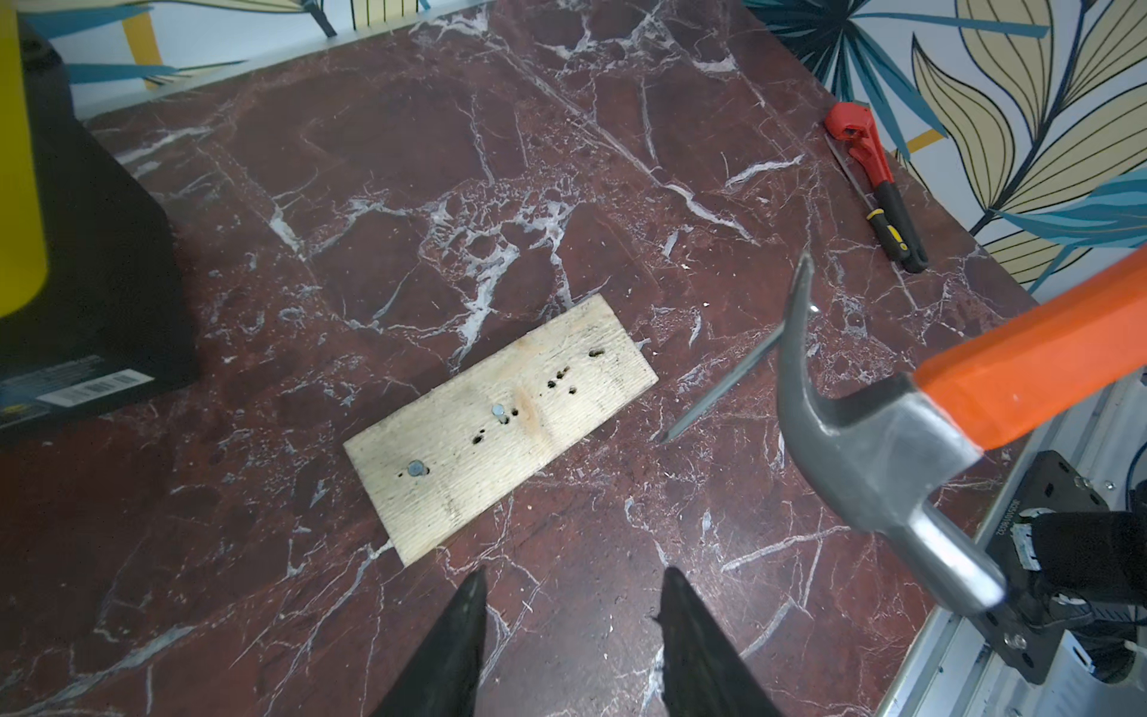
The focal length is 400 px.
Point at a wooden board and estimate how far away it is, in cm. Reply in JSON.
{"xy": [571, 371], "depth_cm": 28.9}
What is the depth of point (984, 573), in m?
0.116
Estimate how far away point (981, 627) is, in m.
0.323
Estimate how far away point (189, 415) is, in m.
0.266
